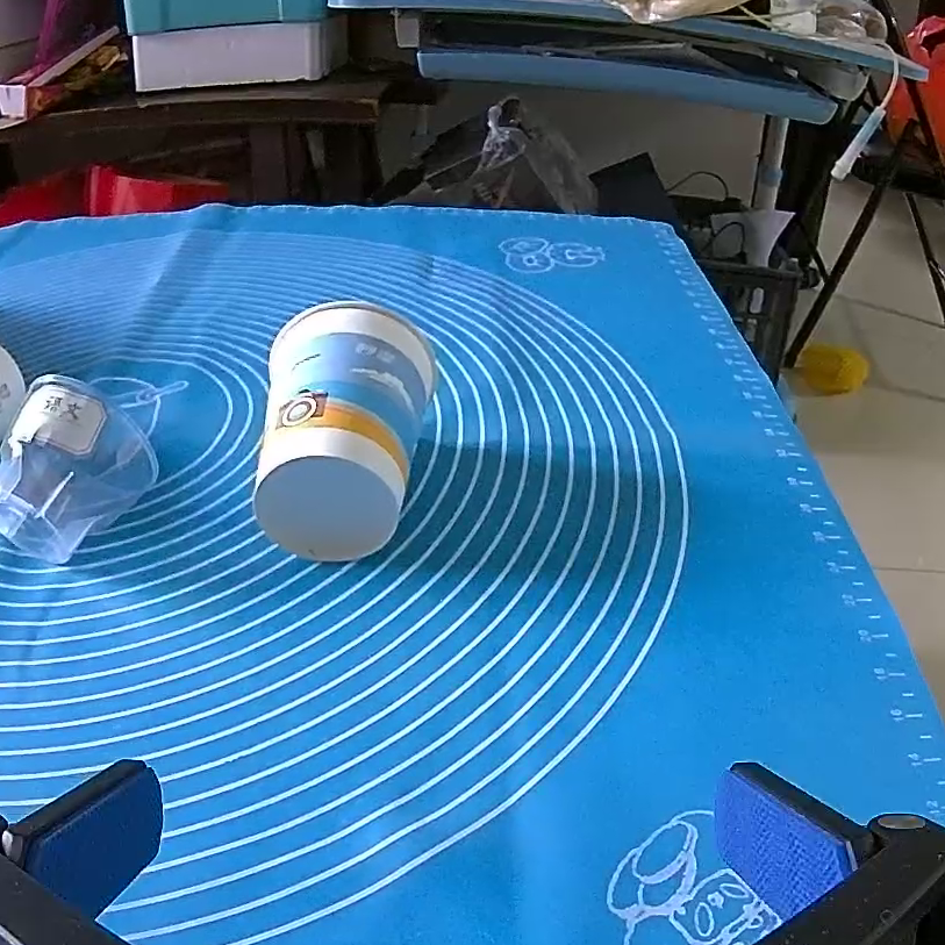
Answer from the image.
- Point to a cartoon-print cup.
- 343,428
